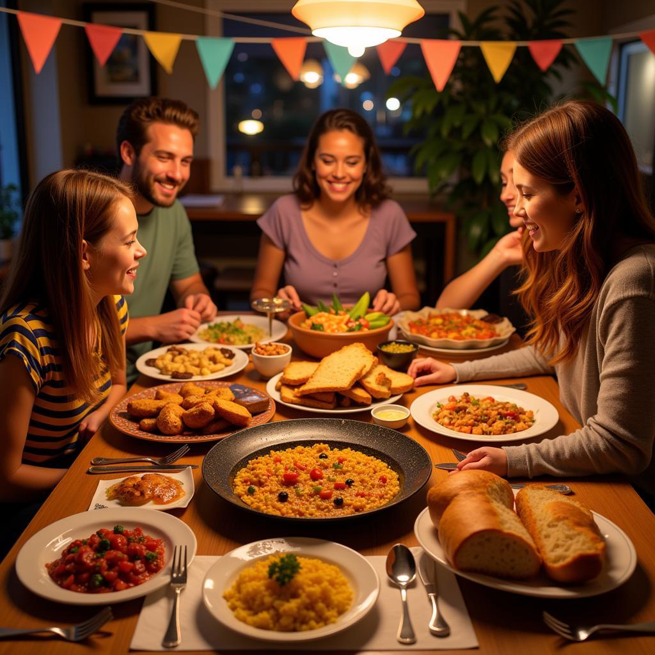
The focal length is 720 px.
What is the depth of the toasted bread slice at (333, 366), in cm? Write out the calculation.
Edge pixels: (306, 395), (361, 343)
Real size ≈ 19.1 cm
Size in the image = √((361 − 306)² + (395 − 343)²) = 76 px
Distance = focal length × real size / size in the image = 720 × 19.1 / 76 = 180.9 cm
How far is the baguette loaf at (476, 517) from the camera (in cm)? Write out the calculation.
Edge pixels: (457, 470), (501, 577)
Real size ≈ 17.0 cm
Size in the image = √((501 − 457)² + (577 − 470)²) = 116 px
Distance = focal length × real size / size in the image = 720 × 17.0 / 116 = 105.5 cm
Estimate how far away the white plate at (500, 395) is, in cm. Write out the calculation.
Edge pixels: (410, 413), (558, 413)
Real size ≈ 36.2 cm
Size in the image = 558 − 410 = 148 px
Distance = focal length × real size / size in the image = 720 × 36.2 / 148 = 176.1 cm
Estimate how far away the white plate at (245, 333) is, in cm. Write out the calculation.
Edge pixels: (200, 326), (285, 335)
Real size ≈ 30.6 cm
Size in the image = √((285 − 200)² + (335 − 326)²) = 85 px
Distance = focal length × real size / size in the image = 720 × 30.6 / 85 = 259.2 cm
